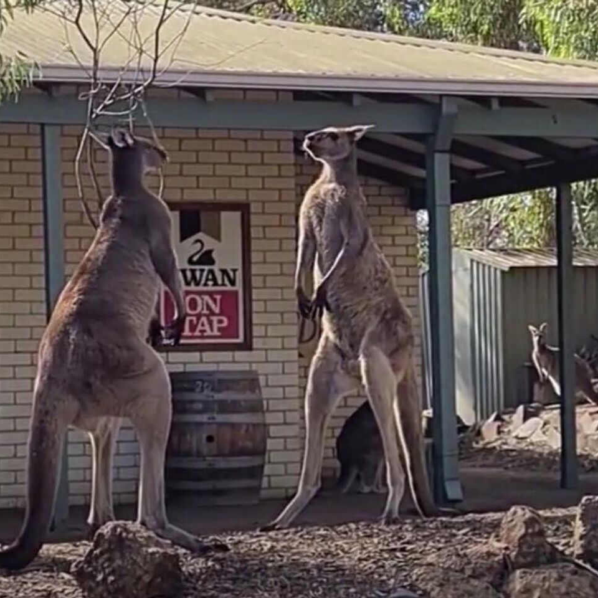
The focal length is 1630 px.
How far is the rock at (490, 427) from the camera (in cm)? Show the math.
Opposite edges: (481, 439), (502, 418)
Real size ≈ 36.0 cm
Size in pixels = sqrt((502 - 481)^2 + (439 - 418)^2) = 30 px
Depth = focal length * real size / size in pixels = 1630 * 36.0 / 30 = 1956.0 cm
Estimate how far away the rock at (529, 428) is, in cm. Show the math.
Opposite edges: (516, 438), (541, 418)
Real size ≈ 37.2 cm
Size in pixels = sqrt((541 - 516)^2 + (438 - 418)^2) = 32 px
Depth = focal length * real size / size in pixels = 1630 * 37.2 / 32 = 1894.9 cm
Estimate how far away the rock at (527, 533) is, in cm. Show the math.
Opposite edges: (513, 505), (539, 565)
Real size ≈ 27.1 cm
Size in pixels = sqrt((539 - 513)^2 + (565 - 505)^2) = 65 px
Depth = focal length * real size / size in pixels = 1630 * 27.1 / 65 = 679.6 cm
